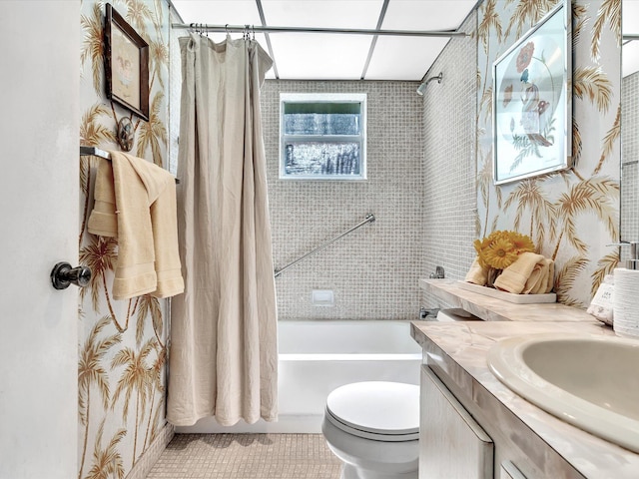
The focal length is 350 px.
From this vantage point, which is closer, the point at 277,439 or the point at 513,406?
the point at 513,406

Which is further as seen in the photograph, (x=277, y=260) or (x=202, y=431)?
(x=277, y=260)

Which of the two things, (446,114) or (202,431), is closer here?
(202,431)

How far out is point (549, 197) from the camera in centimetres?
124

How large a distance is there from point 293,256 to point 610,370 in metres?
2.16

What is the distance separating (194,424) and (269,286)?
796 millimetres

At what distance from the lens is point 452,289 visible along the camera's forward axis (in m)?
1.40

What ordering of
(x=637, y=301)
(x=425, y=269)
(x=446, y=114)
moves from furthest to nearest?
(x=425, y=269), (x=446, y=114), (x=637, y=301)

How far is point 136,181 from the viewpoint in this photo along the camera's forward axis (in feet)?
3.94

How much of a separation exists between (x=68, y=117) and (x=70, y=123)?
0.01 m

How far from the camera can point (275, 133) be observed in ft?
8.76

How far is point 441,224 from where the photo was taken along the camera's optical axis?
2.30 m

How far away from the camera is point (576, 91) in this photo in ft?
3.60

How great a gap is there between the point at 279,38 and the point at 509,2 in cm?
121

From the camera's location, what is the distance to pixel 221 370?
1.64 meters

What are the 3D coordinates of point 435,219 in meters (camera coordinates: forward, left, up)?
(2.42, -0.79, 0.14)

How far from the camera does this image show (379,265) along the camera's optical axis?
267cm

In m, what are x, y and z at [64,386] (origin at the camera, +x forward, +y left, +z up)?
(0.72, 0.52, -0.30)

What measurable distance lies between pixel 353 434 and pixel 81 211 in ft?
3.65

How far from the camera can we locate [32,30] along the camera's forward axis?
0.63 meters

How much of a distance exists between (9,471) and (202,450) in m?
1.34

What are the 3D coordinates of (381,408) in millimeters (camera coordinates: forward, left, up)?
(1211, -213, -578)

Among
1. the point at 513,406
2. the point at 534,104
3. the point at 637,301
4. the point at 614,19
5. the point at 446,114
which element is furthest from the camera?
the point at 446,114
